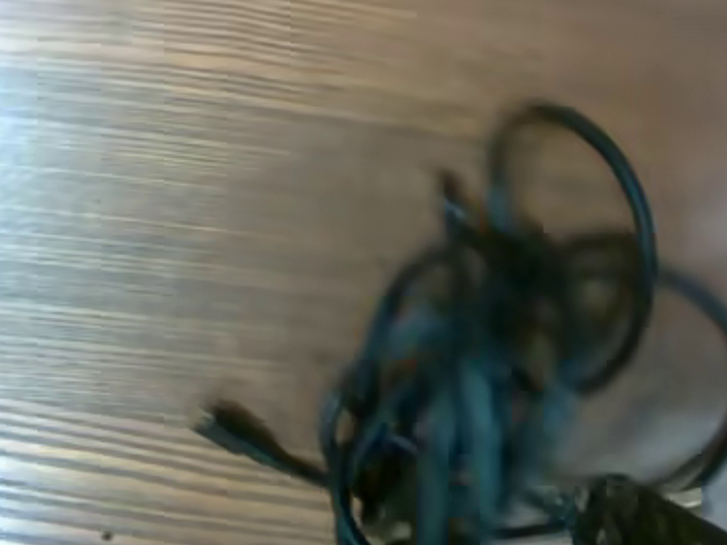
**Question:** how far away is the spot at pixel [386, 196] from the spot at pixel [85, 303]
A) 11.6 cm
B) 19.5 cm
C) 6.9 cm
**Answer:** A)

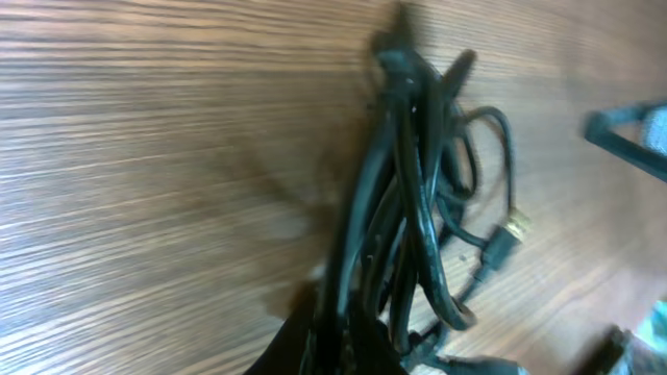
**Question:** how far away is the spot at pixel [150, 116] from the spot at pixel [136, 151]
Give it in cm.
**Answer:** 1.4 cm

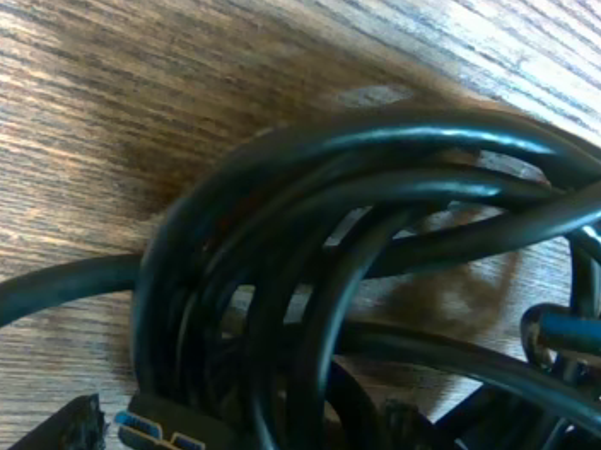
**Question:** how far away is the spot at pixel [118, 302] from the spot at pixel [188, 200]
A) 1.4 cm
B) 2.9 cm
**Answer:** B)

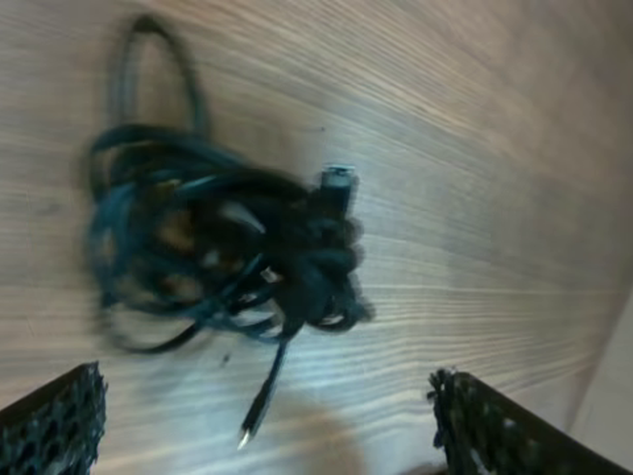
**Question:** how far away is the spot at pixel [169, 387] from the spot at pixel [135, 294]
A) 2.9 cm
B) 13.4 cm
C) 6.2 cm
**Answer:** C)

